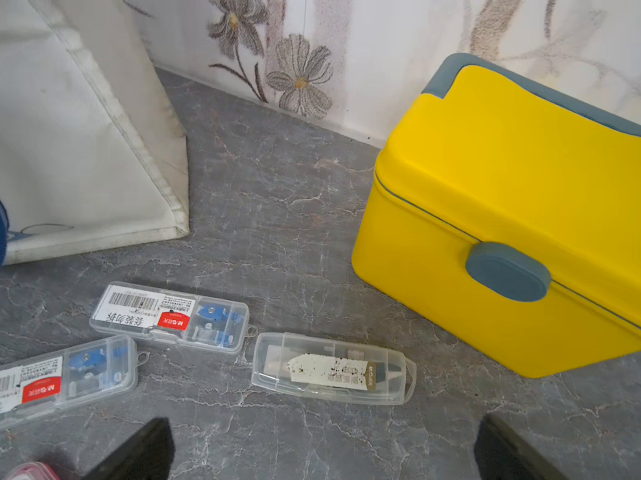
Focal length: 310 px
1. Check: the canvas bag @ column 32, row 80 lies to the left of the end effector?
Yep
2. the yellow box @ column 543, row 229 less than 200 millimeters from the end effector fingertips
Yep
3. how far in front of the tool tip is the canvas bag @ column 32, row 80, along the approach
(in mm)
Roughly 138 millimeters ahead of the tips.
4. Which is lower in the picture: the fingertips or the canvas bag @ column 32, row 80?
In the picture, the fingertips appear lower than the canvas bag @ column 32, row 80.
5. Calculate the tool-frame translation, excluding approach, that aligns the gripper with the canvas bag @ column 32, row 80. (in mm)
Go 167 millimeters to the left and 98 millimeters up.
